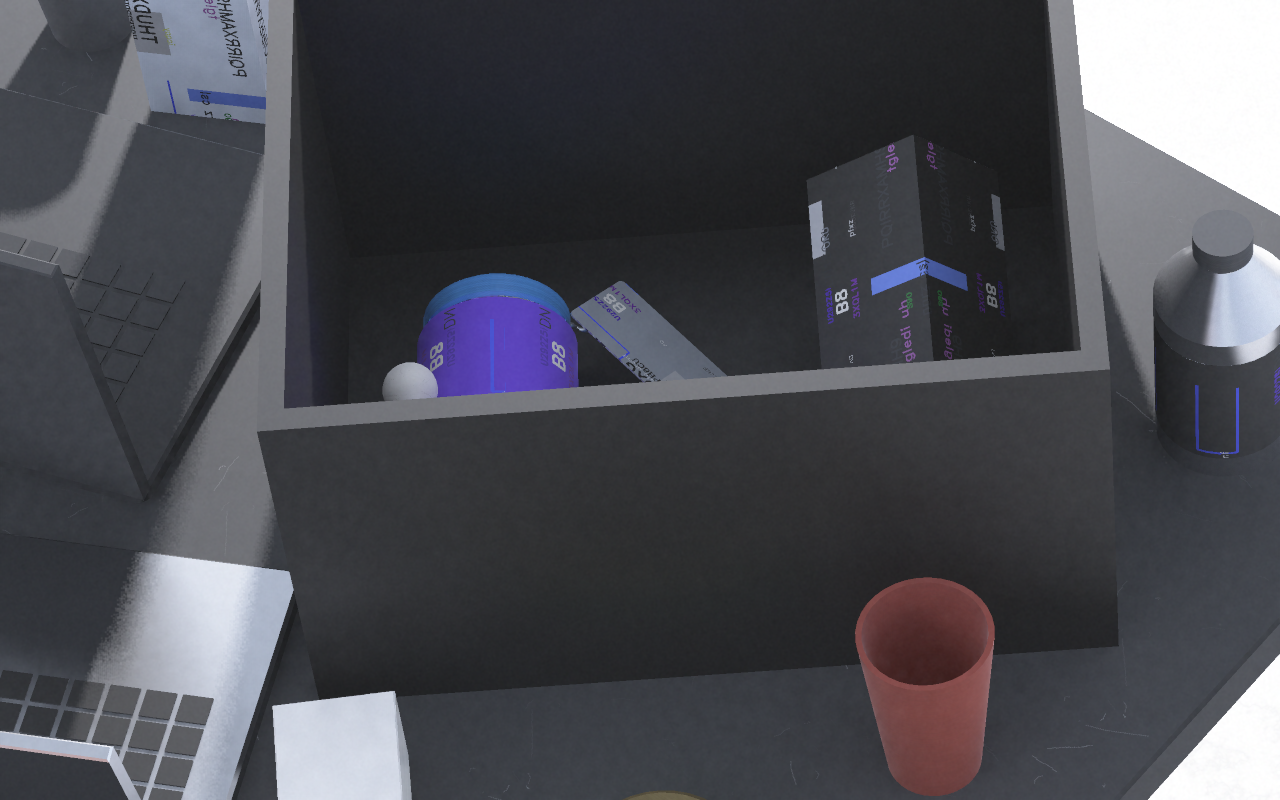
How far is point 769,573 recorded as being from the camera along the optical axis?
2.62 metres

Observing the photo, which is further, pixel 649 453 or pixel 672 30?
pixel 672 30

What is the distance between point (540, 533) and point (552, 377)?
150 mm

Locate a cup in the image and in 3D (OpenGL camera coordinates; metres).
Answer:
(928,680), at (0.141, -0.137, -2.631)

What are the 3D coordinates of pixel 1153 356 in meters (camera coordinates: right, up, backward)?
(0.266, 0.023, -2.786)

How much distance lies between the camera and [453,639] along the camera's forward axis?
8.716 feet

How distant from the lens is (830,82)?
2772 millimetres

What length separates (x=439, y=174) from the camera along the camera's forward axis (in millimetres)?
2821

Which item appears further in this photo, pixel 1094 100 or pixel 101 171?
pixel 1094 100

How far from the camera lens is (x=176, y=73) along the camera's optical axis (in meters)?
2.92

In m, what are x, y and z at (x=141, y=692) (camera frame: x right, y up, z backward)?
(-0.250, -0.146, -2.694)

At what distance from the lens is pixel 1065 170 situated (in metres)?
2.58

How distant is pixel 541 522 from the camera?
101.73 inches

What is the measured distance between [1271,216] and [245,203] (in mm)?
548

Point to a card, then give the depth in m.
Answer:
(642, 337), 2.781 m

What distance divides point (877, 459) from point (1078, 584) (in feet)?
0.47

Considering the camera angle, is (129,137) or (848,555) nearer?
(848,555)

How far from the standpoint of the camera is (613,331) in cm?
277.2

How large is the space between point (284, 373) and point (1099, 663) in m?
0.44
